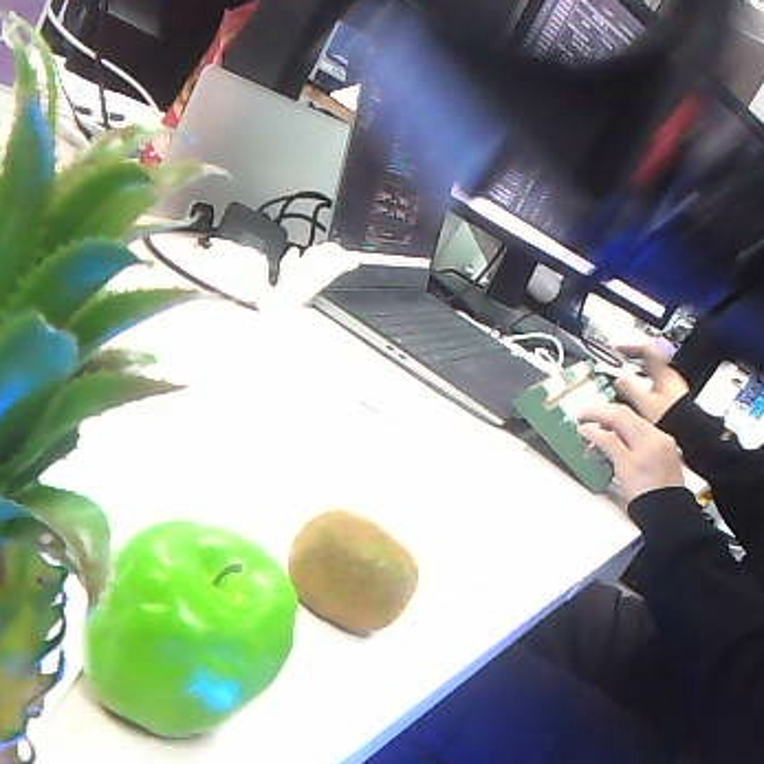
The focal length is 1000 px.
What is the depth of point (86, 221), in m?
0.189
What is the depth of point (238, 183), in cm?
112.9
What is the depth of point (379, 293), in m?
1.209
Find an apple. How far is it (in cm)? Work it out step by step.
Location: (190, 624)
Edges: (142, 724), (237, 535)
Span in pixels = sqrt((237 - 142)^2 + (724 - 535)^2) = 212 px
Real span: about 7.8 cm
Distance = focal length * real span / span in pixels = 1000 * 7.8 / 212 = 36.8 cm
